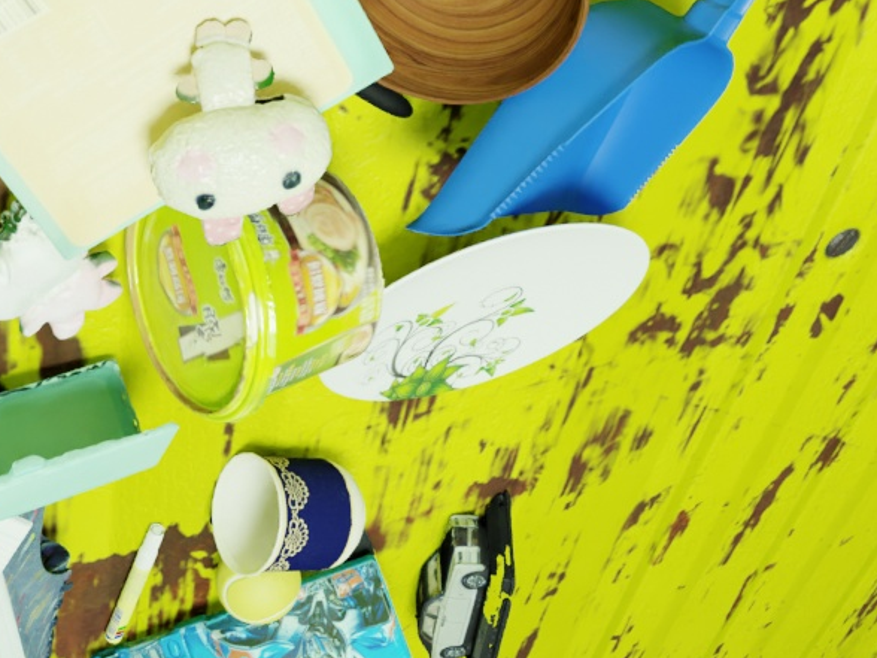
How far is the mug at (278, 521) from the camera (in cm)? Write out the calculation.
Edge pixels: (210, 513), (365, 513)
Physical size ≈ 11.3 cm
Apparent size = 365 - 210 = 155 px
Focal length ≈ 1370 px
Depth = focal length · physical size / apparent size = 1370 · 11.3 / 155 = 99.9 cm
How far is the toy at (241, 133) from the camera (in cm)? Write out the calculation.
Edge pixels: (232, 19), (232, 241)
Physical size ≈ 10.5 cm
Apparent size = 241 - 19 = 222 px
Depth = focal length · physical size / apparent size = 1370 · 10.5 / 222 = 64.8 cm
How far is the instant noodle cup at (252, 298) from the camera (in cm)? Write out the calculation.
Edge pixels: (139, 333), (379, 253)
Physical size ≈ 14.2 cm
Apparent size = √((379 - 139)² + (333 - 253)²) = 253 px
Depth = focal length · physical size / apparent size = 1370 · 14.2 / 253 = 76.9 cm
